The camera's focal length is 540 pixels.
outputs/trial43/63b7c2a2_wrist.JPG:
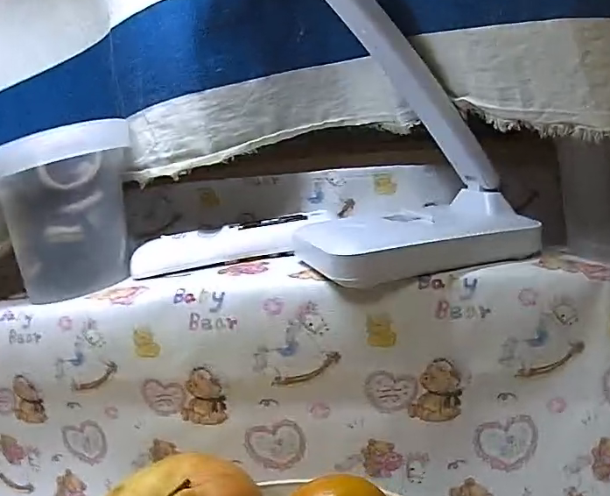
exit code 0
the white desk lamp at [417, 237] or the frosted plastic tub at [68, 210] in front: The white desk lamp
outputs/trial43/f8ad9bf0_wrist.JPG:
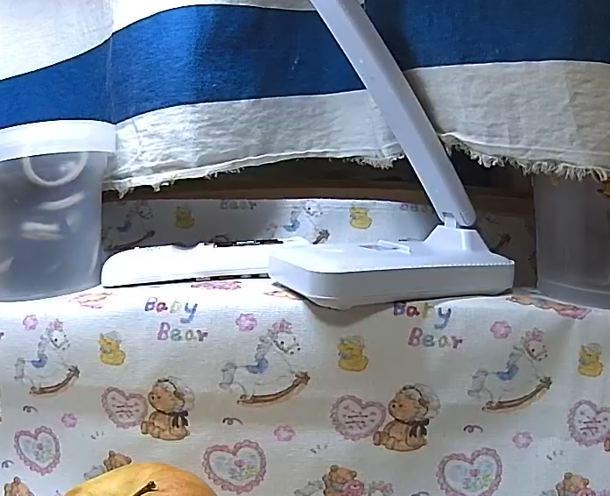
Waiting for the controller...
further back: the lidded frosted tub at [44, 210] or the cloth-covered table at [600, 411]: The lidded frosted tub
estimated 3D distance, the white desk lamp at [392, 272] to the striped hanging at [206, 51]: 175 mm
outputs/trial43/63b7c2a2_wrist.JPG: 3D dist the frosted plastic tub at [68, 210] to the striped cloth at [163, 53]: 109 mm
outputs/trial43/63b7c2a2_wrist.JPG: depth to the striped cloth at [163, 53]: 301 mm
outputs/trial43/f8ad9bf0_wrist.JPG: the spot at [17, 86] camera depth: 349 mm
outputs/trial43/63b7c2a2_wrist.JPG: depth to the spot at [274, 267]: 310 mm
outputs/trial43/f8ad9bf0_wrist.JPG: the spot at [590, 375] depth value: 252 mm
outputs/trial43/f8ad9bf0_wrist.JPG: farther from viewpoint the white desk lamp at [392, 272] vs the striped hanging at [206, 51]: The striped hanging
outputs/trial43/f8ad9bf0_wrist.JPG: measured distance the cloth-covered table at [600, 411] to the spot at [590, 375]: 21 mm
